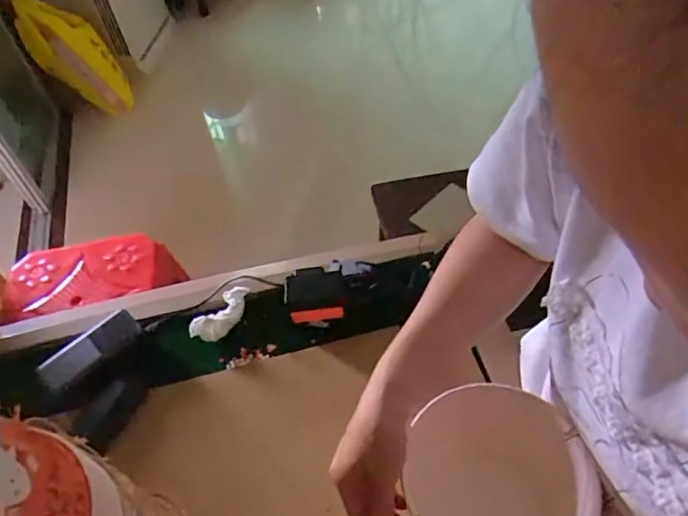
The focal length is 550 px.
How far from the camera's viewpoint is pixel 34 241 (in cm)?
194.9

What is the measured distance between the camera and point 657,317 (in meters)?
0.316

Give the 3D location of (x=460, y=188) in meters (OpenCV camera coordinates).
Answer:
(0.280, -0.165, 1.323)

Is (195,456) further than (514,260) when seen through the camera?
Yes

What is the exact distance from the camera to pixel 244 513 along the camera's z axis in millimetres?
580

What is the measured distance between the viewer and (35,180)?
2198 millimetres

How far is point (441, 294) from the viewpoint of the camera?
1.586 feet

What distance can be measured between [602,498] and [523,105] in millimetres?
337

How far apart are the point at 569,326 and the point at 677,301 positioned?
10.1 centimetres

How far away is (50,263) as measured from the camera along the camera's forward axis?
1.049 m

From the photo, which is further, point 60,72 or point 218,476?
point 60,72

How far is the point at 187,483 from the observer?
578mm

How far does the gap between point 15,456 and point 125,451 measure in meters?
0.237

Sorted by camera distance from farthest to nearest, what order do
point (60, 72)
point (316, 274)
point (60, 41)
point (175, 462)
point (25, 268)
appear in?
point (60, 72) > point (60, 41) > point (25, 268) > point (316, 274) > point (175, 462)

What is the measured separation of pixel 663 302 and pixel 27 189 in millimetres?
2407

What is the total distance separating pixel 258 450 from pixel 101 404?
22.4 cm

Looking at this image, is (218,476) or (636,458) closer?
(636,458)

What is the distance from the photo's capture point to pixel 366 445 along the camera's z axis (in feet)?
1.504

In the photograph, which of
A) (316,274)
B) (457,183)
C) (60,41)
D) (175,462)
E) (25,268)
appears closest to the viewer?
(175,462)

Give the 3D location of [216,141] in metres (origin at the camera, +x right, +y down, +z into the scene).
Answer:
(-0.639, -0.585, 2.763)

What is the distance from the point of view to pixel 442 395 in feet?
1.711

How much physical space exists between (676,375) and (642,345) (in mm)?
25

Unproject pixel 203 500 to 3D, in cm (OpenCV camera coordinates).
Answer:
(-14.6, 25.3, 57.6)
